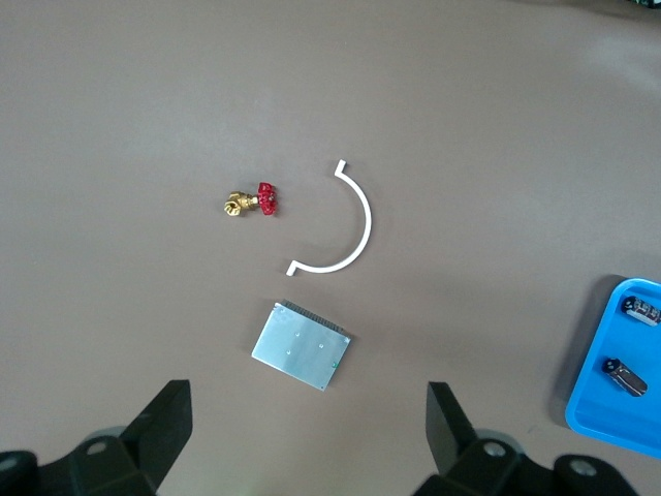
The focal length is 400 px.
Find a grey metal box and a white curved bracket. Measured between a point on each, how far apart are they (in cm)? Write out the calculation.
Grey metal box: pixel (301, 346), depth: about 63.2 cm
White curved bracket: pixel (368, 221), depth: about 62.4 cm
Offset in the image plane: about 22.3 cm
Depth offset = 63.2 - 62.4 = 0.8 cm
Distance = sqrt(offset in the image plane^2 + depth offset^2) = sqrt(22.3^2 + 0.8^2) = 22.3 cm
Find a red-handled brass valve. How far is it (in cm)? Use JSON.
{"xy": [251, 200], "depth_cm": 61.9}
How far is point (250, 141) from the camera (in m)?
0.636
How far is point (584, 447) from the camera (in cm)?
66.6
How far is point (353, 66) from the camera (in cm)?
61.5
